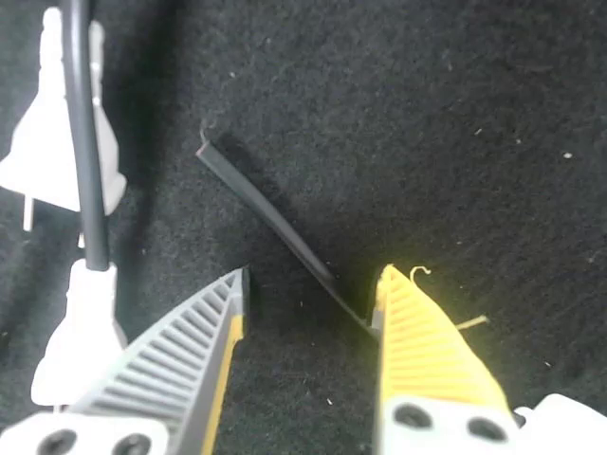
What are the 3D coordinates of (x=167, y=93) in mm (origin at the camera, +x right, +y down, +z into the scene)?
(-29, -30, 102)

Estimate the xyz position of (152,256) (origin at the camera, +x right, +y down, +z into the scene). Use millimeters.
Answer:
(-38, 10, 116)

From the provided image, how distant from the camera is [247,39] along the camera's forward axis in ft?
0.324

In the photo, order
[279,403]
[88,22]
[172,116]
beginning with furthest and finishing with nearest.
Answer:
1. [279,403]
2. [172,116]
3. [88,22]

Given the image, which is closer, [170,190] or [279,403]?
[170,190]

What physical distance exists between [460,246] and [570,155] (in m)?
0.036

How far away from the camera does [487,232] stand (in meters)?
0.118

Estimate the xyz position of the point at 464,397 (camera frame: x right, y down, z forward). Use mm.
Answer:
(31, 32, 79)

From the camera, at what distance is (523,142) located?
0.110m

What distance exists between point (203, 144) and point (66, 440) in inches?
2.64

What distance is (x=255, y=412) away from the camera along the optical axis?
13.4 centimetres

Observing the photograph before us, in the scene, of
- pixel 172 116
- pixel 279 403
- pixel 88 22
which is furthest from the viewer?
pixel 279 403

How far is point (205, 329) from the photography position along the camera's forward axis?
97 millimetres

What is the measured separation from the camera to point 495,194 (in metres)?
0.114

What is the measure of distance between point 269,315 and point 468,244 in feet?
0.193

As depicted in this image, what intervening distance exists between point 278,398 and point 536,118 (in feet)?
0.348

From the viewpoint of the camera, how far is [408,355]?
3.44 inches

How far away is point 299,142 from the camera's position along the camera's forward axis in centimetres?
10.8

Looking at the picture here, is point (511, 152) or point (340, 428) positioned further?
point (340, 428)

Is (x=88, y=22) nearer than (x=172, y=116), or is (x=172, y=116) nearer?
(x=88, y=22)

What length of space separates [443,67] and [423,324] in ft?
0.198

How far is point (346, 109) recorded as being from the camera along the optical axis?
0.104 m

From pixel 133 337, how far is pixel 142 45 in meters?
0.079
